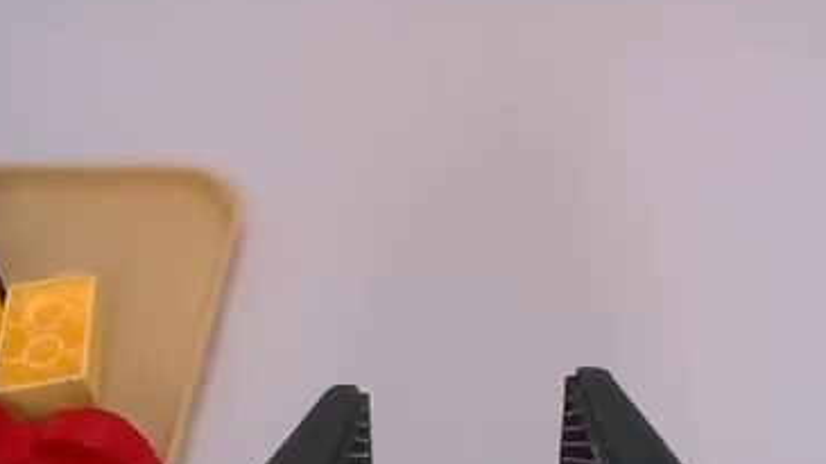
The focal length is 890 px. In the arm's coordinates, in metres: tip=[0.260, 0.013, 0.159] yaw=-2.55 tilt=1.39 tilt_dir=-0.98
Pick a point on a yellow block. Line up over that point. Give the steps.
Yellow block: at (48, 336)
Spot straight below the gripper: below the image
Error right in the image: about -0.150 m
Error up in the image: about 0.149 m
Image right, in the arm's axes = (cos(yaw), sin(yaw)) = (cos(-2.55), sin(-2.55)) = (-0.830, -0.558)
Image up, in the arm's axes = (-sin(yaw), cos(yaw)) = (0.558, -0.830)
Move = error right * image right + error up * image up = -0.150 * (-0.830, -0.558) + 0.149 * (0.558, -0.830) = (0.208, -0.040) m
Target = tip + move = (0.260, 0.013) + (0.208, -0.040) = (0.468, -0.027) m
Distance to move = sqrt(0.208^2 + (-0.040)^2) = 0.212 m
Already lined up (within 0.02 m)? 0.212 >= 0.02, so no
